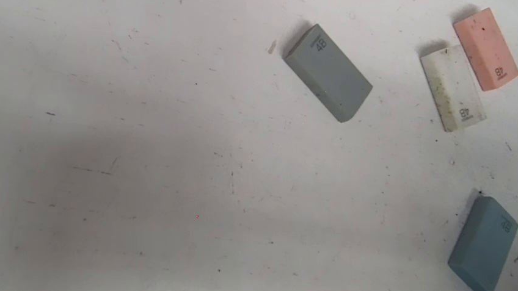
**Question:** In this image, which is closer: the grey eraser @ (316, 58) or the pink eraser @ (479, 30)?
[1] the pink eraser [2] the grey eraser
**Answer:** [2]

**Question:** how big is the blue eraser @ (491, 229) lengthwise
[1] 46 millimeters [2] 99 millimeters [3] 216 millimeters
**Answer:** [1]

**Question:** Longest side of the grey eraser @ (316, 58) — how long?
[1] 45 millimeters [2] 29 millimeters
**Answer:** [1]

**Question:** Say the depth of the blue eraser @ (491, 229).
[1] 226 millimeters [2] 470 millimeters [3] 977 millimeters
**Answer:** [1]

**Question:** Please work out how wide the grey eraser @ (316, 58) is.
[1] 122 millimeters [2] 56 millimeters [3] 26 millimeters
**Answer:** [3]

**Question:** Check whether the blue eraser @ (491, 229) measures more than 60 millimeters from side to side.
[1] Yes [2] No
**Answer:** [2]

